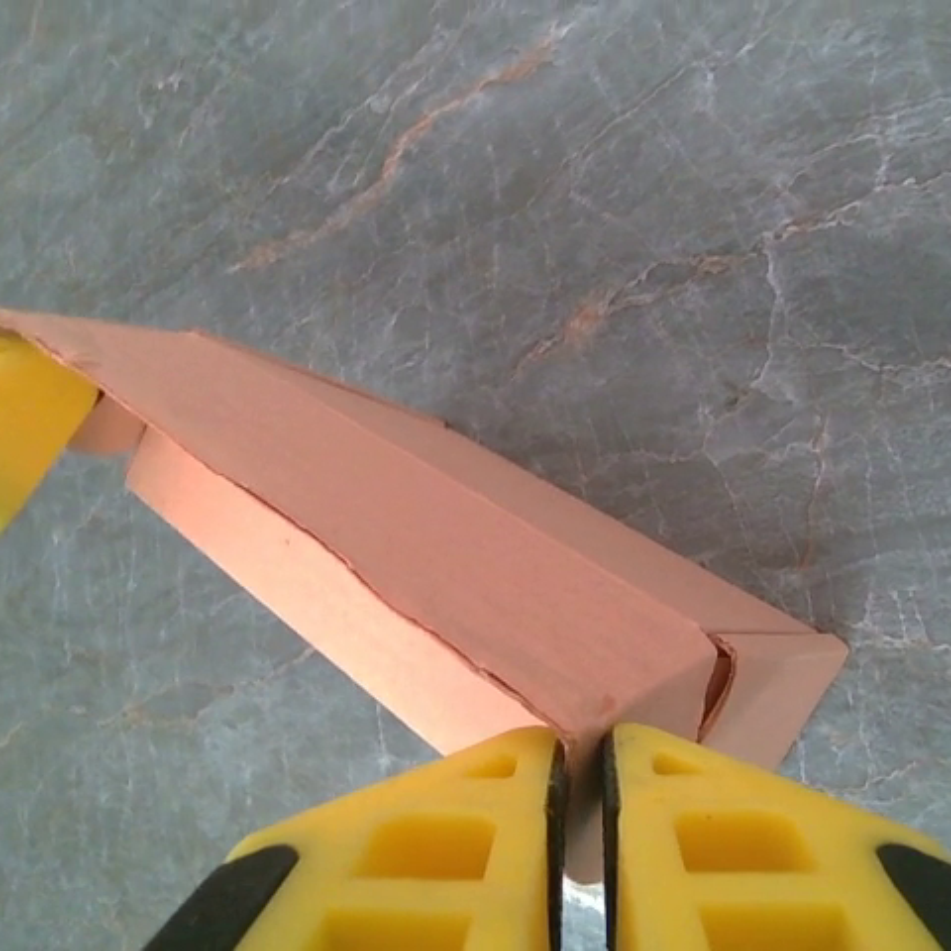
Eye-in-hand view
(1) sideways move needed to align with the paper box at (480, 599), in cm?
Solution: To line the gripper up with the paper box at (480, 599), it needs to move 1.4 cm left.
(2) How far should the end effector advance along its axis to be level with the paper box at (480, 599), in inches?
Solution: Along the gripper's pointing direction, the paper box at (480, 599) lies ahead of the fingertips by 0.7 in.
